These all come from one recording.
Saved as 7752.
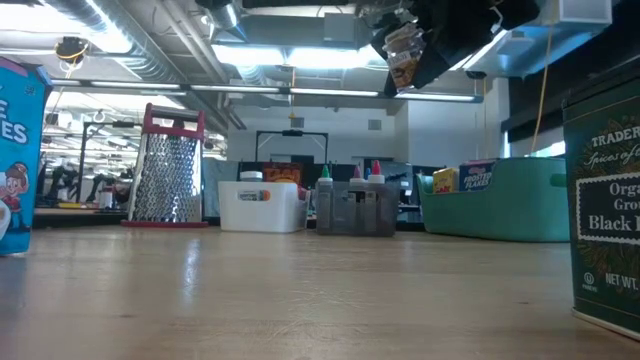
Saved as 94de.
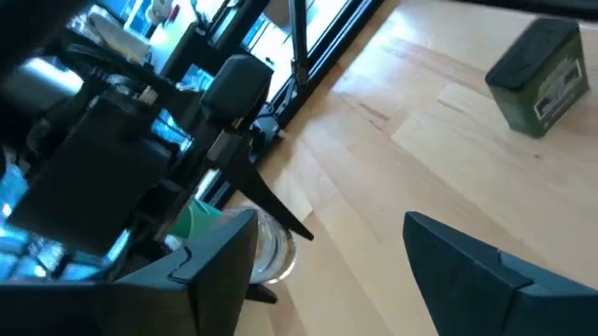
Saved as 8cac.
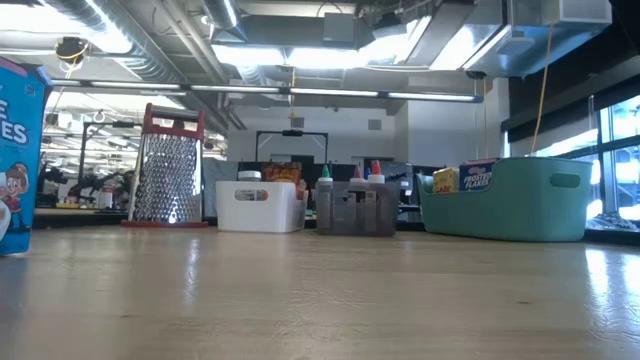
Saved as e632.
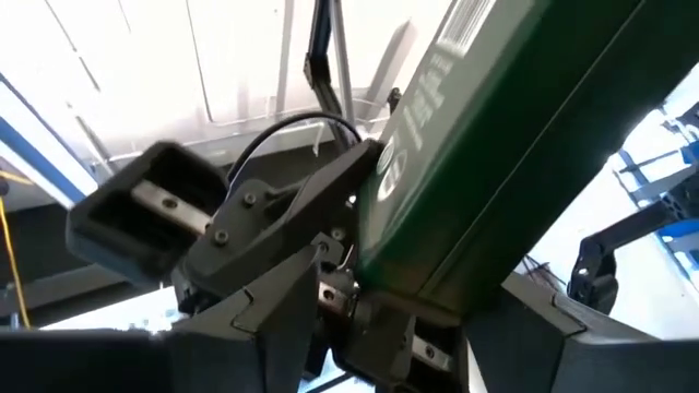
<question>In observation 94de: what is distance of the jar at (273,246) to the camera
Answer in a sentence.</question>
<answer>The camera sees the jar at (273,246) at a depth of 6.4 in.</answer>
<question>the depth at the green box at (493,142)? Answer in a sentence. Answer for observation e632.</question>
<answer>The camera depth at the green box at (493,142) is 2.4 in.</answer>
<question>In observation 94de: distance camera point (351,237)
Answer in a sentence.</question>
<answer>The z-distance from the camera to point (351,237) is 14.3 in.</answer>
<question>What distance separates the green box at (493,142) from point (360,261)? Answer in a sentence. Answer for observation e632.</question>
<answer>From the green box at (493,142) to point (360,261) it is 1.5 in.</answer>
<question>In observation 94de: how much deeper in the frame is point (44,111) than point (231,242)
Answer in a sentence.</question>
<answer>Seen from the camera, point (44,111) lies further off than point (231,242) by about 2.9 in.</answer>
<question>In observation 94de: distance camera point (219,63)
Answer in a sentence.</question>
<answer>From where the picture was taken, point (219,63) is about 36.7 in away.</answer>
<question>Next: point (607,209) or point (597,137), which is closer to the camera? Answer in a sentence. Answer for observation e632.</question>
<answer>Of point (607,209) and point (597,137), the camera is closer to point (597,137).</answer>
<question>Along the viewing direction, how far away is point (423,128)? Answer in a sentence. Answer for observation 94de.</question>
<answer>Seen from the camera, point (423,128) lies at a depth of 13.9 in.</answer>
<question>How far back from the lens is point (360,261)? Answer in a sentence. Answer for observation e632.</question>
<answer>The estimated depth of point (360,261) from the camera is 3.2 in.</answer>
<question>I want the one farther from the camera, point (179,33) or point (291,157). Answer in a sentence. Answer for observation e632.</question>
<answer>As for point (179,33) and point (291,157), the farther away is point (291,157).</answer>
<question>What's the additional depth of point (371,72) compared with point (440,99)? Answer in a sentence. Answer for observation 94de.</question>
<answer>Point (371,72) sits deeper in the scene than point (440,99), by 4.1 in.</answer>
